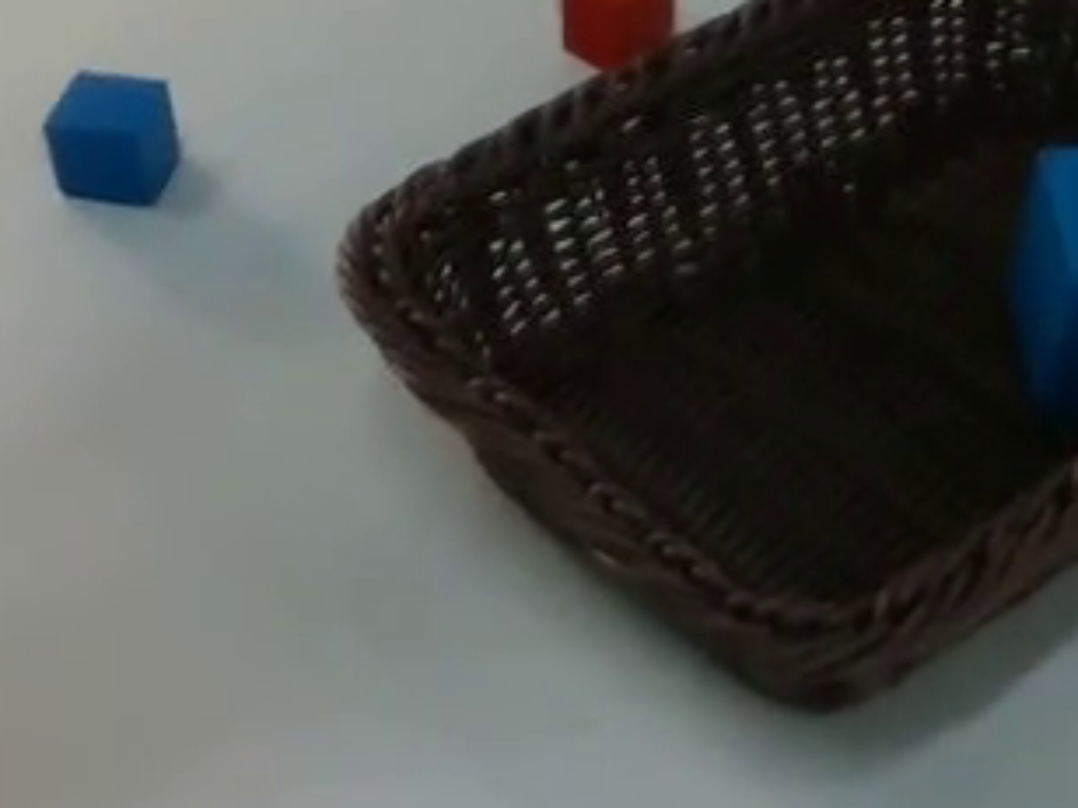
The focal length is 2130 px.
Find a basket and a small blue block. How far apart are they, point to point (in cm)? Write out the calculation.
Basket: pixel (701, 299), depth ~ 60.8 cm
Small blue block: pixel (110, 131), depth ~ 63.9 cm
Offset in the image plane ~ 18.3 cm
Depth offset = 63.9 - 60.8 = 3.1 cm
Total distance = sqrt(offset in the image plane**2 + depth offset**2) = sqrt(18.3**2 + 3.1**2) = 18.6 cm
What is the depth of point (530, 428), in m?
0.497
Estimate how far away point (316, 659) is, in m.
0.529
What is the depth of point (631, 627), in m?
0.535
